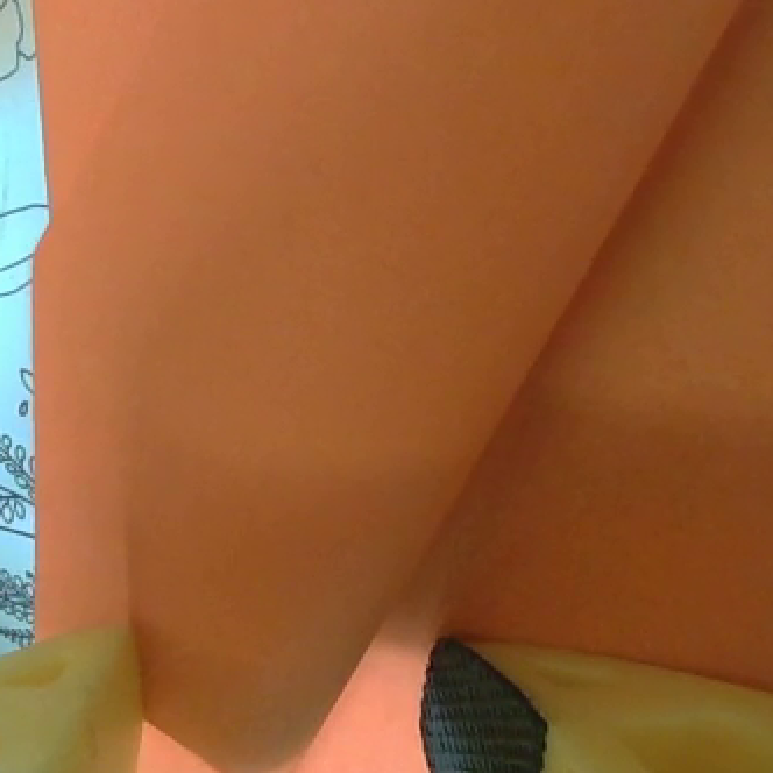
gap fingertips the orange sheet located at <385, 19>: 2.5 in
